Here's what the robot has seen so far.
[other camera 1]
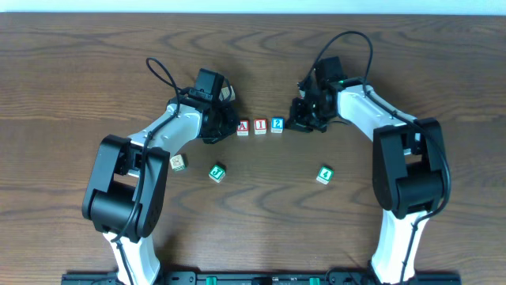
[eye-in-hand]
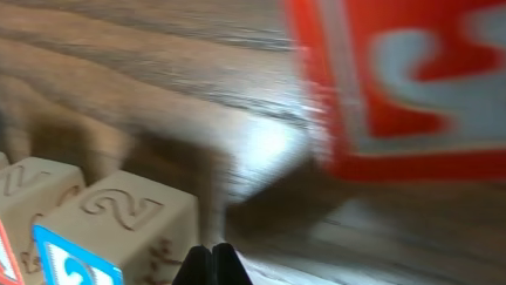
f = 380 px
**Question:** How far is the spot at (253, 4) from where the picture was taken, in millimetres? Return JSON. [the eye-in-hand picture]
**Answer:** {"value_mm": 73}

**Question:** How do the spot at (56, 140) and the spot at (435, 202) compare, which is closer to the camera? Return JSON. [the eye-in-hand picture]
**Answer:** {"value": "spot at (435, 202)"}

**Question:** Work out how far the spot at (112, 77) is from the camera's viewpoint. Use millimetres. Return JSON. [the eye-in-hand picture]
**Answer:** {"value_mm": 97}

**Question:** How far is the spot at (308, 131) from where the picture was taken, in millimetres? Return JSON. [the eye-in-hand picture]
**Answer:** {"value_mm": 79}

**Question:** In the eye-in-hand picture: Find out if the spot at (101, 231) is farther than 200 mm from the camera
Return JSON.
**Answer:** {"value": false}

